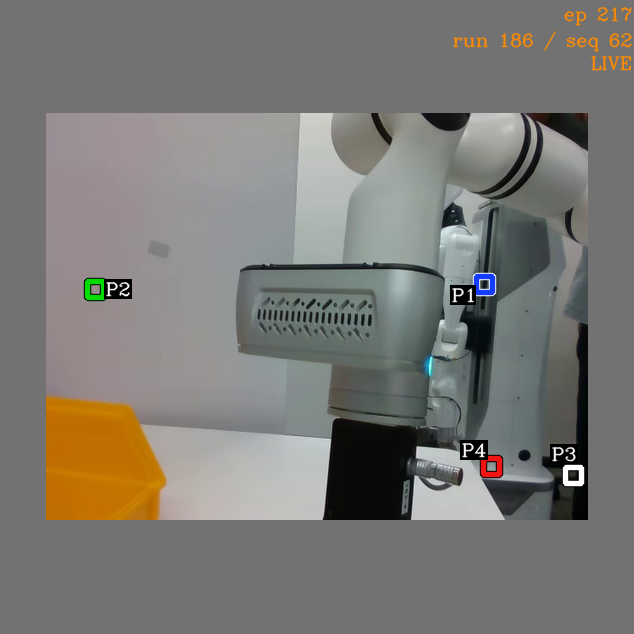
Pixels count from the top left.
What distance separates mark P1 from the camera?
Around 1.95 metres.
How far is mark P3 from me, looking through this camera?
Maybe 2.57 metres.
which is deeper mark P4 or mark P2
It would be mark P4.
